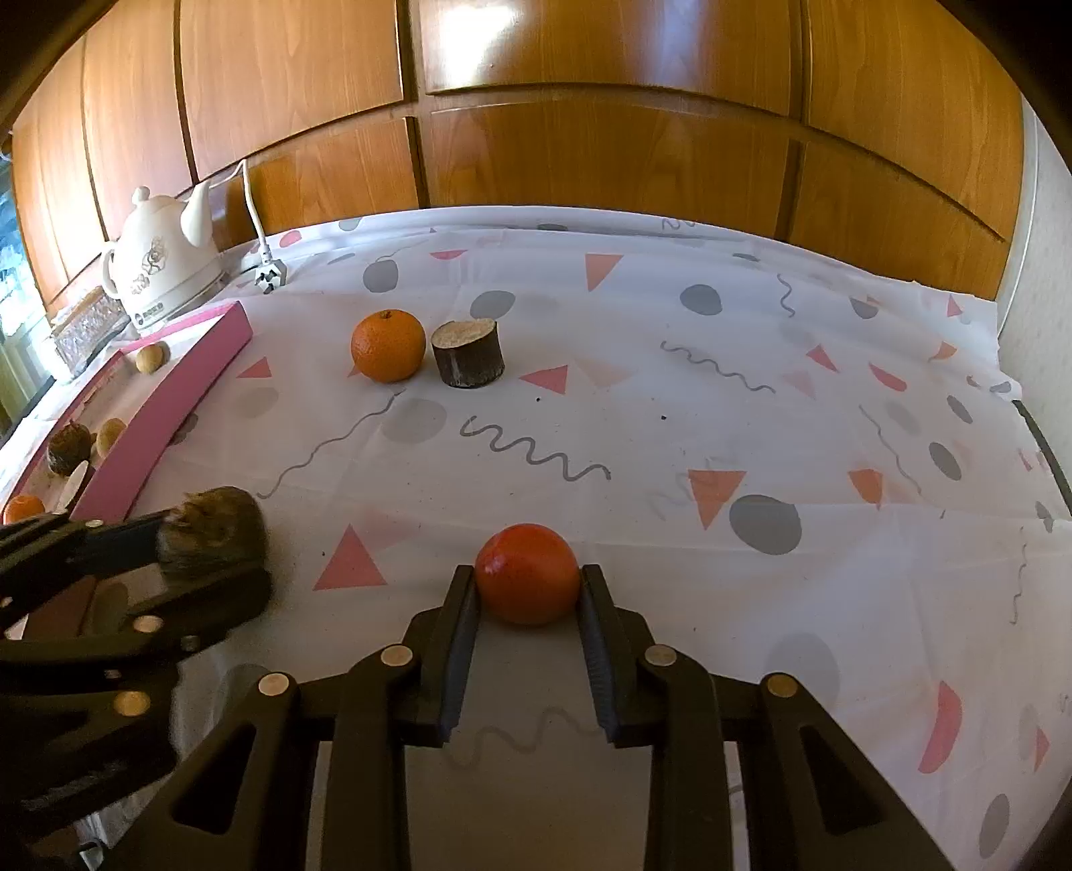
If pixel size alone were used to judge real size, would that method underestimate or overestimate the red fruit at <528, 573> relative to the cut stub?
overestimate

In top-left-origin pixel coordinates, would checking whether the y of the cut stub exceeds the y of the red fruit at <528, 573> return true?
no

When painting this scene from back to front, would the cut stub be painted after the red fruit at <528, 573>?
no

